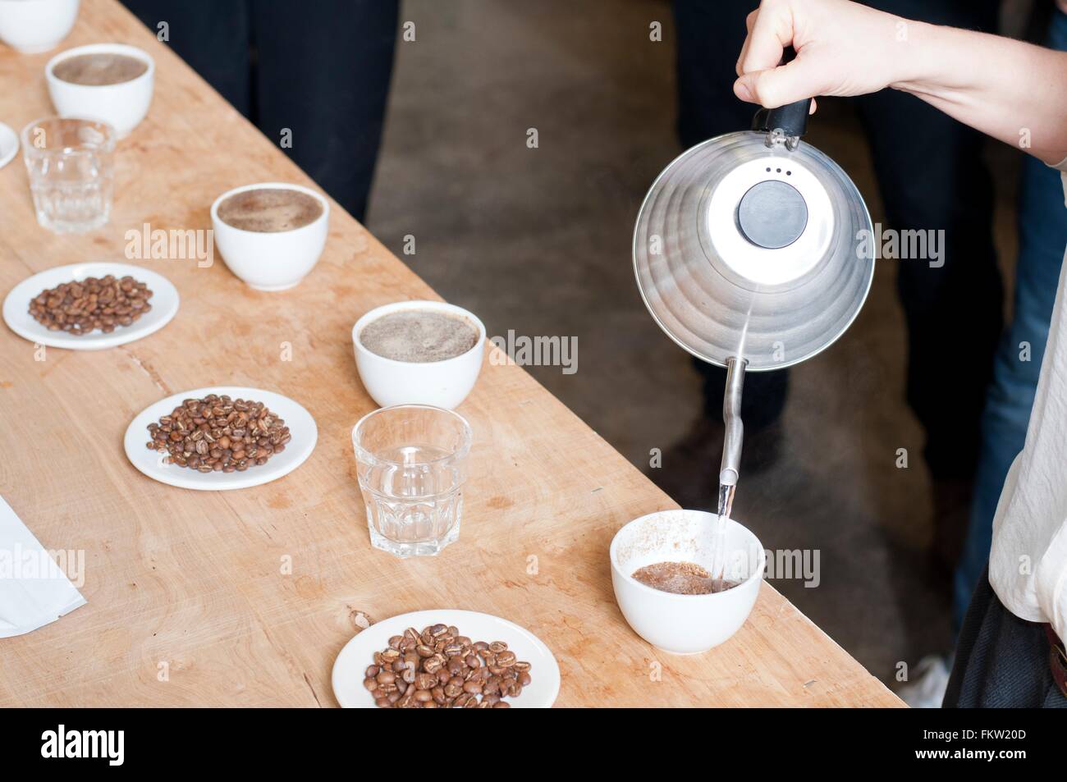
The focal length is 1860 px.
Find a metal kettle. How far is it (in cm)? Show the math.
Position in the image: (753, 257)
Edge pixels: (721, 514), (775, 110)
Size in the image = √((775 − 721)² + (514 − 110)²) = 408 px
True size ≈ 25.8 cm
Distance from the camera = focal length × true size / size in the image = 1860 × 25.8 / 408 = 117.6 cm
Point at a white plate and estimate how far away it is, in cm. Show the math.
Position in the image: (469, 629)
Edge pixels: (337, 655), (555, 660)
Size in the image = √((555 − 337)² + (660 − 655)²) = 218 px
True size ≈ 14.1 cm
Distance from the camera = focal length × true size / size in the image = 1860 × 14.1 / 218 = 120.3 cm
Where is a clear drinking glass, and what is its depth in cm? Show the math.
Position in the image: (412, 476)
Edge pixels: (411, 404), (414, 555)
Size in the image = √((414 − 411)² + (555 − 404)²) = 151 px
True size ≈ 10.5 cm
Distance from the camera = focal length × true size / size in the image = 1860 × 10.5 / 151 = 129.3 cm
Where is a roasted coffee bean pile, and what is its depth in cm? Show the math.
Position in the image: (444, 671)
Edge pixels: (367, 671), (529, 674)
Size in the image = √((529 − 367)² + (674 − 671)²) = 162 px
True size ≈ 10.3 cm
Distance from the camera = focal length × true size / size in the image = 1860 × 10.3 / 162 = 118.3 cm
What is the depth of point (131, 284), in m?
1.531
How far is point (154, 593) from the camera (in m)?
1.247
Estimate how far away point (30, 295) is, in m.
1.533
